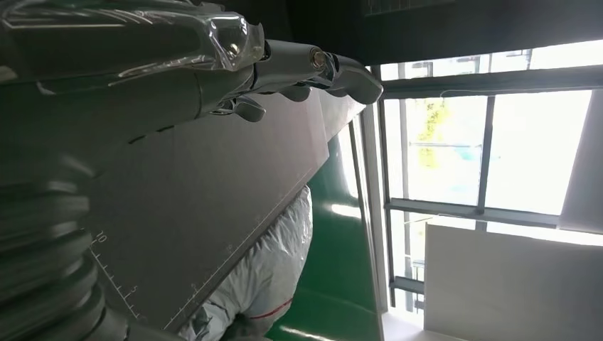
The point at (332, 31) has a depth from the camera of 31.2 cm.
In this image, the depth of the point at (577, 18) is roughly 21.9 cm.
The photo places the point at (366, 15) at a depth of 28.7 cm.
